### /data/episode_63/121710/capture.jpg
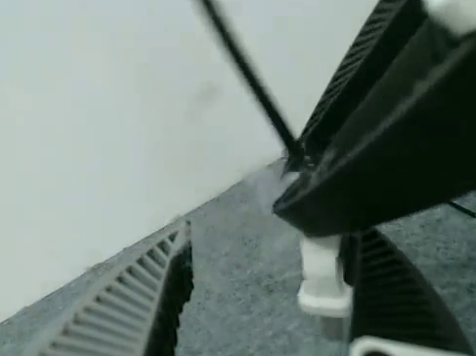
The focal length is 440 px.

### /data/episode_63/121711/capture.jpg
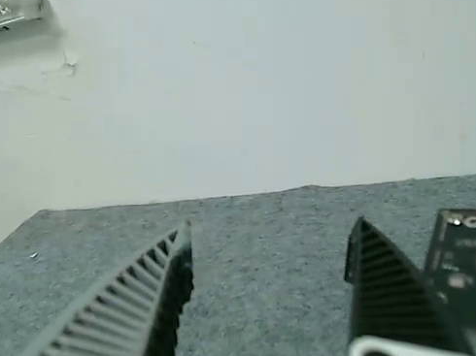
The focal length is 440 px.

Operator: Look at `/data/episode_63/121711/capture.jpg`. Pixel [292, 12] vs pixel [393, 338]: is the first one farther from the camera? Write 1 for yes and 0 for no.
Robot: 1
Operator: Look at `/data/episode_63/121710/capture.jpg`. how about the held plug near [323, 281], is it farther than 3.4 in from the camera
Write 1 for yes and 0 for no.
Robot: 1
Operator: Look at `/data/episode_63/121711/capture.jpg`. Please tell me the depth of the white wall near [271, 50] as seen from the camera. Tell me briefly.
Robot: 16.2 in, roughly.
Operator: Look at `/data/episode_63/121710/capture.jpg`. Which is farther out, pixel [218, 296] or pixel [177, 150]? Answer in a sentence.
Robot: Pixel [177, 150] lies farther out.
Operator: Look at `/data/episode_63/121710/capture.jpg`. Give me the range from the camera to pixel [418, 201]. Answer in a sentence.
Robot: Pixel [418, 201] sits about 3.2 in away.
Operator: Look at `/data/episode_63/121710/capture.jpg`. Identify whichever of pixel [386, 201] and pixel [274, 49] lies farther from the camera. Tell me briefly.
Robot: Probably pixel [274, 49].
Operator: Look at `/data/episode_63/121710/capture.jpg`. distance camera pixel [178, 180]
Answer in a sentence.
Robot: It's roughly 20.6 in from the lens.
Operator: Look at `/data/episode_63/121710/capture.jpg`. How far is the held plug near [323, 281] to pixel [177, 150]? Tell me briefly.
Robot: About 15.7 in.
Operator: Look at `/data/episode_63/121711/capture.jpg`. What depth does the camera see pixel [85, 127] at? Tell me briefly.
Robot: Roughly 19.9 in from the viewpoint.
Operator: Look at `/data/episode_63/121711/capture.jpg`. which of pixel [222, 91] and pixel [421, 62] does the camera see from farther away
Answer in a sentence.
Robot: The more distant is pixel [222, 91].
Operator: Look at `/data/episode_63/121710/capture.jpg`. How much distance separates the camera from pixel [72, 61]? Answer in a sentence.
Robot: I'd estimate 16.8 in.
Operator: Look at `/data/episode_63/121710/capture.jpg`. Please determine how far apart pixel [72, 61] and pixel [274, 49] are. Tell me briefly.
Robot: Roughly 9.5 in in a straight line.
